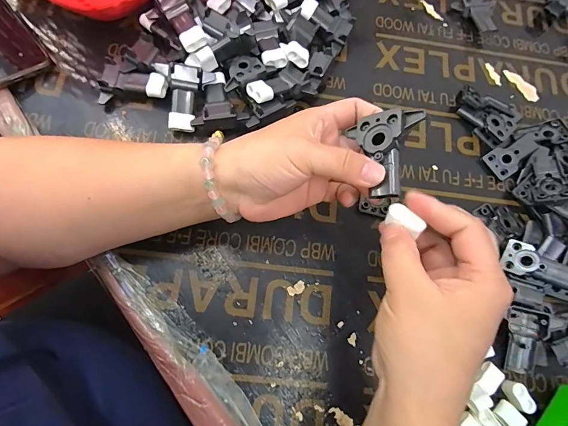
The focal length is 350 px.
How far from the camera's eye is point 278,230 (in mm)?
348

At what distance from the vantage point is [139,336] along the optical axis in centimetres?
30.9

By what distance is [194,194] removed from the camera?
262 mm

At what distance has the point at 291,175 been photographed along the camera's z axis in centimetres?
24.0

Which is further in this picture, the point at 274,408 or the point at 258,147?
the point at 274,408

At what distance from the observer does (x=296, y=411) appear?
305 millimetres

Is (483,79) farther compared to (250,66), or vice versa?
(483,79)

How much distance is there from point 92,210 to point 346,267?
0.746ft

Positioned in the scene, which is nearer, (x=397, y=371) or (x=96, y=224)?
(x=397, y=371)

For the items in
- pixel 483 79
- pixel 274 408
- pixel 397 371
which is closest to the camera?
pixel 397 371

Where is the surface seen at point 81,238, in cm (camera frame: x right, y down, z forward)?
(-16.1, 2.0, 27.9)

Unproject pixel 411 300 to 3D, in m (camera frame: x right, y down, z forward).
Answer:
(0.074, 0.051, 0.204)

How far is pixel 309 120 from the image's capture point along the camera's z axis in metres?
0.261

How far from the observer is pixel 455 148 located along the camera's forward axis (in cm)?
39.3

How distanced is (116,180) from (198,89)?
14.6 cm

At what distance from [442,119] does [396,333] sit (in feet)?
0.950

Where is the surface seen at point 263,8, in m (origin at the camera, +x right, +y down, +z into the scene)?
(-0.023, -0.229, 0.392)

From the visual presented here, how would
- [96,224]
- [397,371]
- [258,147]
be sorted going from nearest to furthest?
[397,371], [258,147], [96,224]

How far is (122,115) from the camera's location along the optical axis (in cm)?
36.8

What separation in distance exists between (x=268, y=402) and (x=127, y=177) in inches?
8.70

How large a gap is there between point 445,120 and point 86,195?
372 millimetres

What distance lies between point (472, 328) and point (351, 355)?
0.498 ft

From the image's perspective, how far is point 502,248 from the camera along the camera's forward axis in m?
0.354
